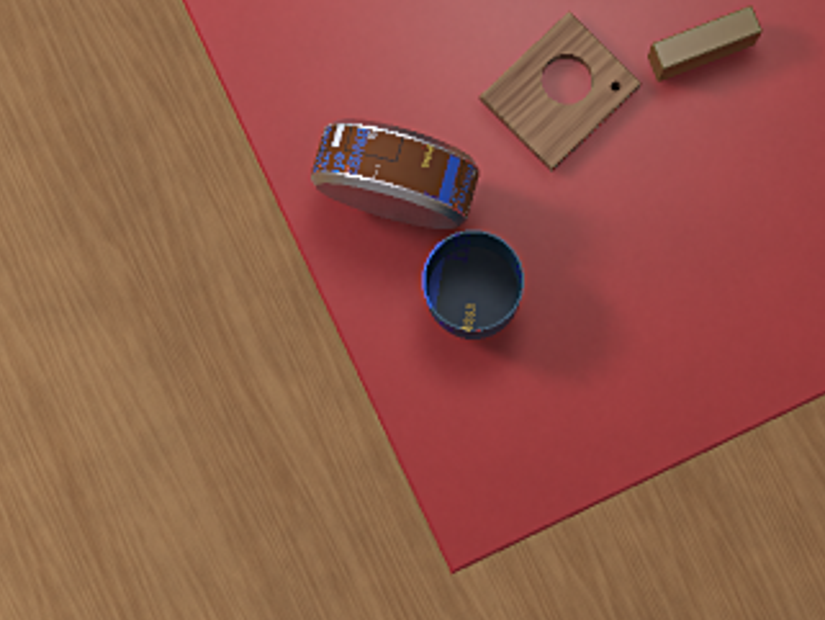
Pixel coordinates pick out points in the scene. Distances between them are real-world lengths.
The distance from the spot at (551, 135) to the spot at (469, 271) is 8.7 centimeters.
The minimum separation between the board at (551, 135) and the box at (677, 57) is 1.0 centimeters.
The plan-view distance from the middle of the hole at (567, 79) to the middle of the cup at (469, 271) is 12.7 centimeters.
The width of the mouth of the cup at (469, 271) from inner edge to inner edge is 5.1 centimeters.
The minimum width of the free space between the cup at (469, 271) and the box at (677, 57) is 12.9 centimeters.
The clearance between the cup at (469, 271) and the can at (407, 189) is 0.5 centimeters.
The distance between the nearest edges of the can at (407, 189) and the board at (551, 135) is 3.8 centimeters.
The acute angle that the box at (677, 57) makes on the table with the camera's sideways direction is 21°.
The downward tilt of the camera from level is 83°.
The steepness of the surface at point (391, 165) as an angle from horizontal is 1°.
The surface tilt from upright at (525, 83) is 90°.
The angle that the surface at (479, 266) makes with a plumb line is 89°.
